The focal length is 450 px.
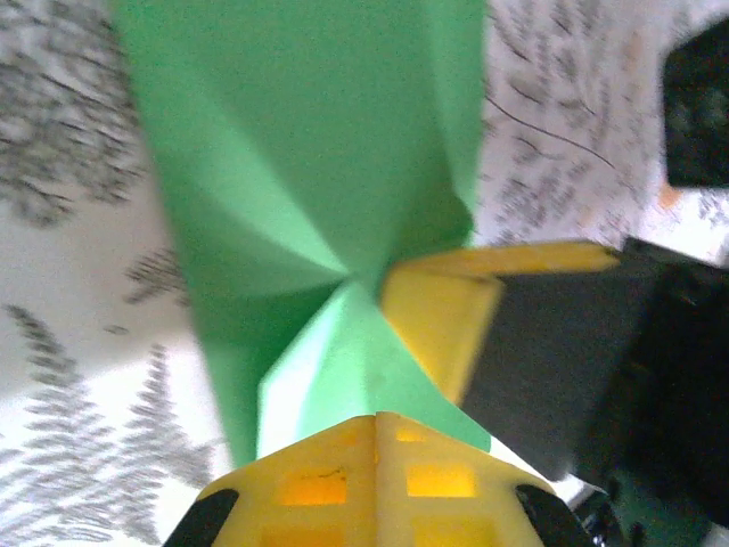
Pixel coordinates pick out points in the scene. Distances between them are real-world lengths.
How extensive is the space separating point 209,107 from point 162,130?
10 millimetres

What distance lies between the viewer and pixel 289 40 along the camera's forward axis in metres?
0.09

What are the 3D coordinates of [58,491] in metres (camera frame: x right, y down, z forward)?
(-0.069, 0.049, 0.098)

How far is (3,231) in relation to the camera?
0.250ft

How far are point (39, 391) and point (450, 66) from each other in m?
0.13

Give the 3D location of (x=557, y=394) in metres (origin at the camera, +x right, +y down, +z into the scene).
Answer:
(0.046, 0.029, 0.108)

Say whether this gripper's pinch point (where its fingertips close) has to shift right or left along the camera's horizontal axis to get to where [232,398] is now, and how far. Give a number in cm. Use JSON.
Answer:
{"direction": "left", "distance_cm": 3.8}

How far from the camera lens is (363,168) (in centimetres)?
11.8

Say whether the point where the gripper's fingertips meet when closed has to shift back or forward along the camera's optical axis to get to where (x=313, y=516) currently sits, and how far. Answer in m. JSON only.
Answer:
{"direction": "back", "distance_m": 0.035}

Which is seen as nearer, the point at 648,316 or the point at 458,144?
the point at 648,316

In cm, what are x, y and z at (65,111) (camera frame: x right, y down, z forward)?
(-5.2, -2.8, 7.6)

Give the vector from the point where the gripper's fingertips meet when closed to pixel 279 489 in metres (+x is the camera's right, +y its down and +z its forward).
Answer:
(-0.015, -0.002, -0.028)

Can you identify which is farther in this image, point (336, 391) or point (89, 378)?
point (336, 391)

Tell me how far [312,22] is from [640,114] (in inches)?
6.77

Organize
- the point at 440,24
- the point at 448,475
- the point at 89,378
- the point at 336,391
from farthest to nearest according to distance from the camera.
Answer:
the point at 336,391 → the point at 440,24 → the point at 89,378 → the point at 448,475

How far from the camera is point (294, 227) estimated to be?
111mm

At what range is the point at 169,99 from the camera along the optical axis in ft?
0.28

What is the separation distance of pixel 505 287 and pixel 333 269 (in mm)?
46

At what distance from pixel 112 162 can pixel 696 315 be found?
13.1 centimetres

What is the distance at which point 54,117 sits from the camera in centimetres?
7.5

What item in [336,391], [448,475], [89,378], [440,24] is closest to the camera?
[448,475]

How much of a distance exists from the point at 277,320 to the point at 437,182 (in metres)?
0.06

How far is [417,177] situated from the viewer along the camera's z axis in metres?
0.13

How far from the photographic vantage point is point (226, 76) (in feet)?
0.29

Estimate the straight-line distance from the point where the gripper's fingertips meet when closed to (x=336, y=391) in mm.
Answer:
50

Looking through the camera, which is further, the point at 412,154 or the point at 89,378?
the point at 412,154

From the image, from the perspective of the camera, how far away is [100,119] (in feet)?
0.26
